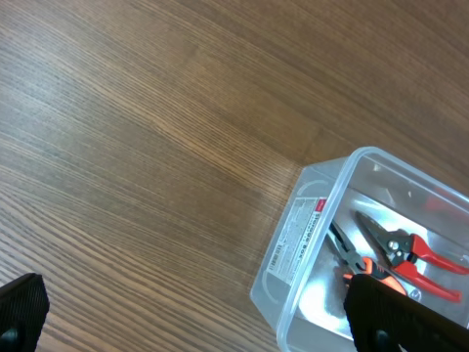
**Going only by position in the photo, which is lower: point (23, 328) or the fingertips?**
Point (23, 328).

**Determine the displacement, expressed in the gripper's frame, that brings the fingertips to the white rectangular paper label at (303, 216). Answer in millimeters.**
Right 98 mm, then down 91 mm, then forward 180 mm.

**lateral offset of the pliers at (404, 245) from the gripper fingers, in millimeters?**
Right 238 mm.

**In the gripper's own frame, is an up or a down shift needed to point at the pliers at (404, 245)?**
Down.

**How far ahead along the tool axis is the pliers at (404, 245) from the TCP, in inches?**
About 8.7 in.

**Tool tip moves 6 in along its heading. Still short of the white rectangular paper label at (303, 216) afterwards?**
Yes.

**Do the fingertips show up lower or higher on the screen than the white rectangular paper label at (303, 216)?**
Lower.

